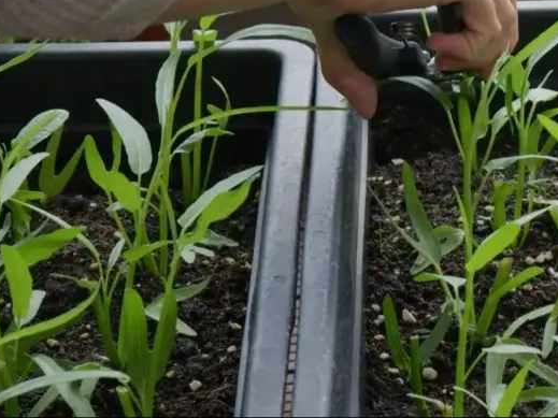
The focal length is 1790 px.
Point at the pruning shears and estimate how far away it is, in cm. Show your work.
Pixel: (395, 48)
Edges: (345, 46), (461, 31)
Span in pixels = √((461 − 345)² + (46 − 31)²) = 117 px
Physical span ≈ 7.9 cm
Depth = focal length × physical span ÷ span in pixels = 1790 × 7.9 ÷ 117 = 120.9 cm
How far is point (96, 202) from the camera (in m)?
1.401
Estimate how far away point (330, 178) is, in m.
1.206
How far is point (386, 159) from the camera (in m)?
1.427
